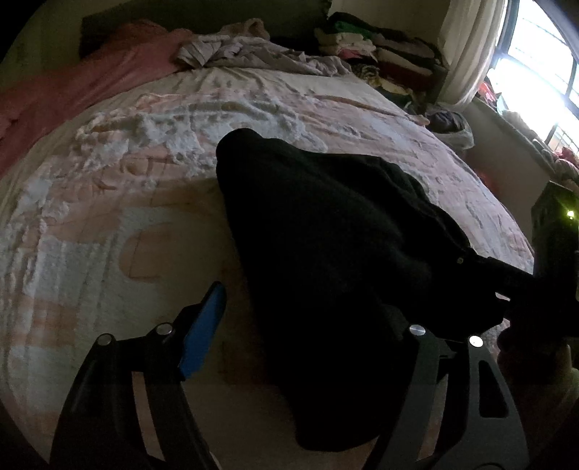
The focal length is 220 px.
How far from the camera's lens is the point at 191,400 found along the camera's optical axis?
3.82 inches

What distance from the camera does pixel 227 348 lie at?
0.410 feet

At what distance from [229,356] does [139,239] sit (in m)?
0.122

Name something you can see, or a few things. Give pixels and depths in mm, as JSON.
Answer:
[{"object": "black garment", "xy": [336, 231], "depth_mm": 135}, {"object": "bed", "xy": [109, 224], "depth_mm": 161}]

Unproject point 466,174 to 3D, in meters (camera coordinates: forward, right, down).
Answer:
(0.388, 0.414, -0.132)

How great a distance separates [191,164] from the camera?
0.228 metres

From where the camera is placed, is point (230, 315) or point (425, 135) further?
point (425, 135)

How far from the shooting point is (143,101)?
1.051 feet

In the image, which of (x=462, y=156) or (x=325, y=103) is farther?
(x=462, y=156)

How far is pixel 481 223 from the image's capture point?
265 millimetres

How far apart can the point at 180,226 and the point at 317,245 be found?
0.121 meters

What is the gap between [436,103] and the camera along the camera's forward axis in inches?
46.43

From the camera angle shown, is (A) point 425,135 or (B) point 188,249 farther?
(A) point 425,135

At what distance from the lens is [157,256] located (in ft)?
0.511

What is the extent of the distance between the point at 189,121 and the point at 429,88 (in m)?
1.851

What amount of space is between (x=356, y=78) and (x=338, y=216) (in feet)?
3.262

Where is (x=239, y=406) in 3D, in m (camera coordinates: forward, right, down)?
(0.101, -0.030, 0.106)

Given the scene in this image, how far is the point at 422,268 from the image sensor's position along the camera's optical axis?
13.0cm
